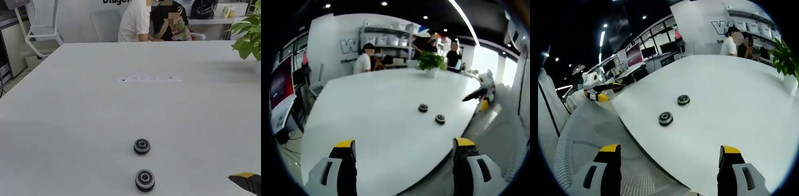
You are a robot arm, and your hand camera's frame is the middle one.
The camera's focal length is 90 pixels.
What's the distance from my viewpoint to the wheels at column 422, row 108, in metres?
Approx. 0.354 m.
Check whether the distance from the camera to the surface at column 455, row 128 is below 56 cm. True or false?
True.
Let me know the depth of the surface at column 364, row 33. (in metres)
Approx. 1.767 m.
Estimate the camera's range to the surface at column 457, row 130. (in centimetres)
Approx. 26.4 cm.
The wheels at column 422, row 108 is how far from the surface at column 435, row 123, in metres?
Approx. 0.084 m.
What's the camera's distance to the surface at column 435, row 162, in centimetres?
Approx. 16.8 cm.
